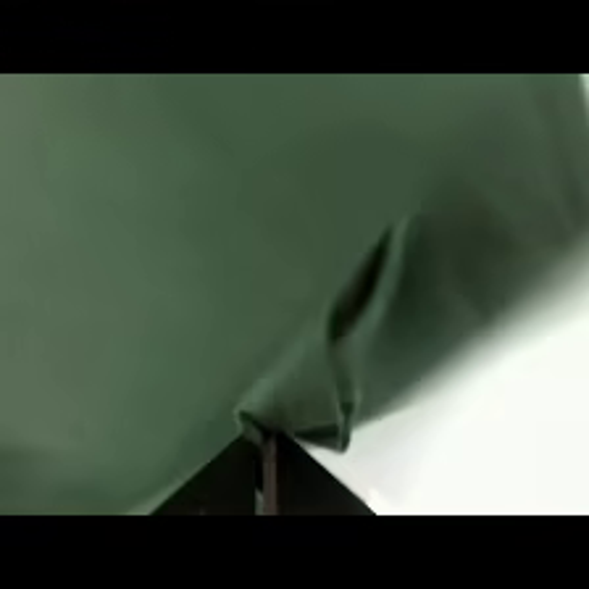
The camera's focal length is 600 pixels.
> How far is the spot at x=466, y=437 from me, looking through this camera? Tell me briefly.
Close to 21.4 cm.
> How far does the camera sit from the spot at x=582, y=311? Tell me briefly.
That's 17.9 cm.
> How far do you reckon the spot at x=479, y=448 is from the spot at x=453, y=432? Tell me briefly.
About 1.0 cm apart.
> i need the depth for the spot at x=587, y=366
Tell me briefly.
The spot at x=587, y=366 sits about 18.2 cm away.
> the depth at the spot at x=453, y=432? Tell me briefly.
I'd say 21.6 cm.
> Quick one: depth of the spot at x=479, y=448? Tell me briefly.
It's about 21.2 cm away.
